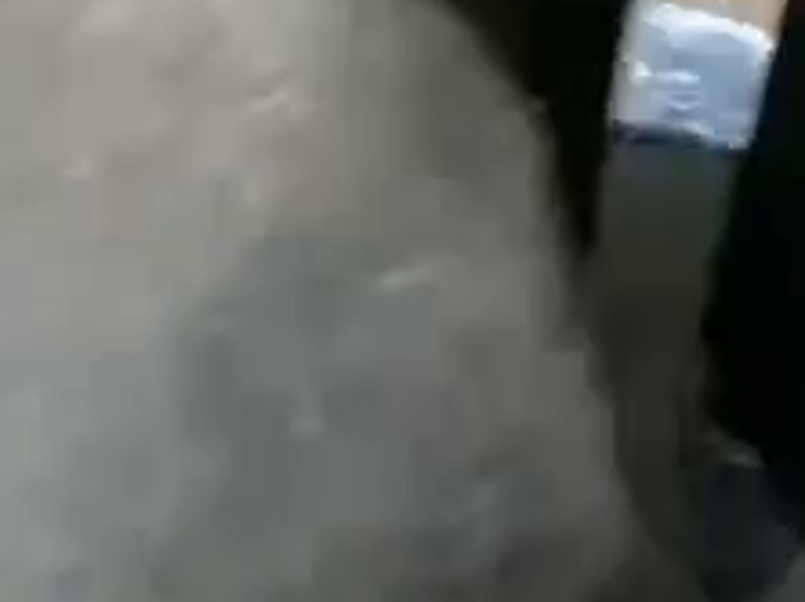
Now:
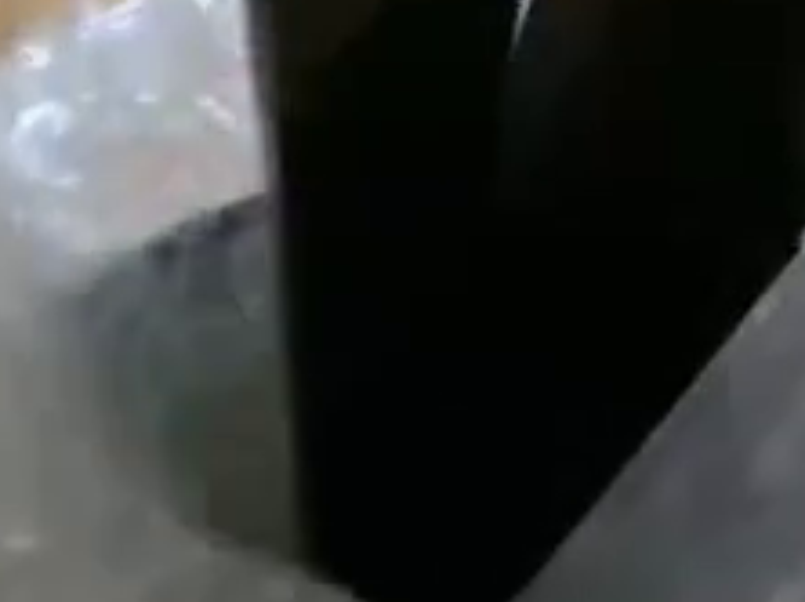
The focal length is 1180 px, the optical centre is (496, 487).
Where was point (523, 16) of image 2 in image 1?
moved
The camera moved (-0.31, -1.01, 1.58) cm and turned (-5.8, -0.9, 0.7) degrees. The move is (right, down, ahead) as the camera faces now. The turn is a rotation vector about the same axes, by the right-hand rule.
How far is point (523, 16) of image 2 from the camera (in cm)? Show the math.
Match in image 1: it moved, so can't triangulate
Estimated depth ≈ 5.2 cm
